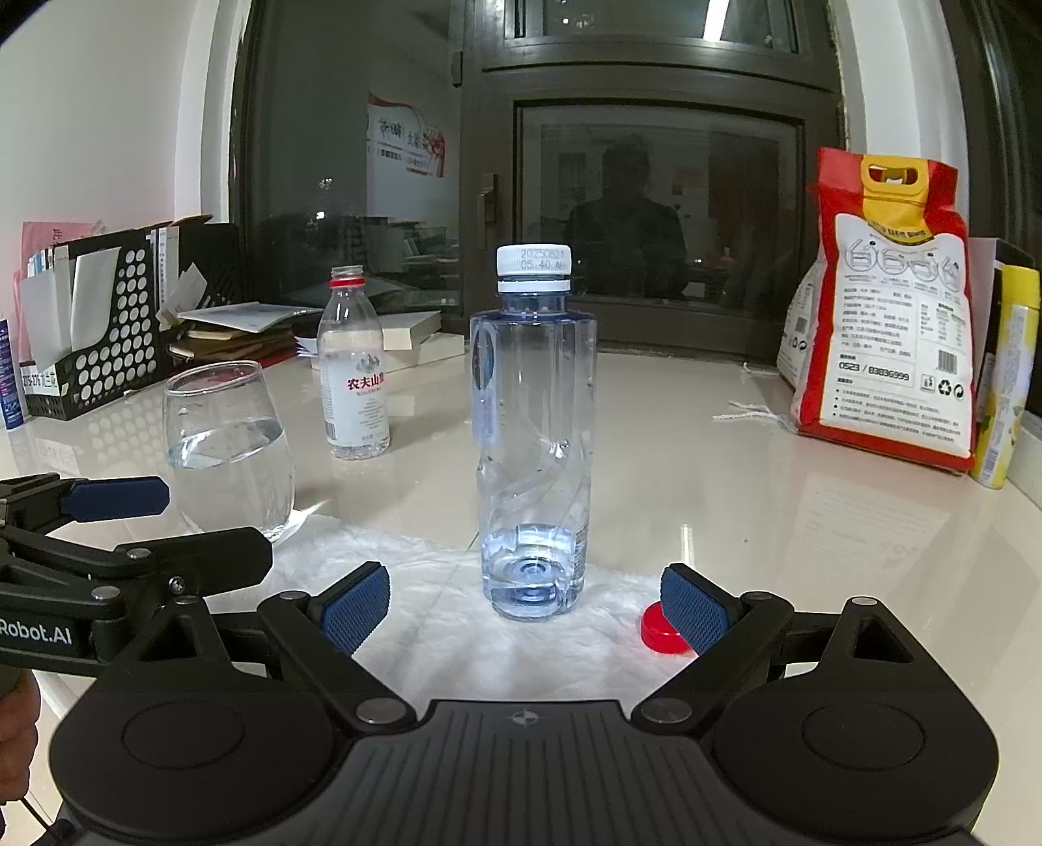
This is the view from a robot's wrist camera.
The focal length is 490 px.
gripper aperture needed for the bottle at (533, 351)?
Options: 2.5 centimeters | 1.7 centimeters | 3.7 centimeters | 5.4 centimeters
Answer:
5.4 centimeters
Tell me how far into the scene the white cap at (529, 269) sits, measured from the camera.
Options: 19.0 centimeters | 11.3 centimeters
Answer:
19.0 centimeters
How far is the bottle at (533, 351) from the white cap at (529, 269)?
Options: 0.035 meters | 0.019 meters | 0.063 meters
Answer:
0.035 meters
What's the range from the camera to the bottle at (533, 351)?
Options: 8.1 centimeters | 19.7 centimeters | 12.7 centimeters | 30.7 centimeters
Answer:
19.7 centimeters
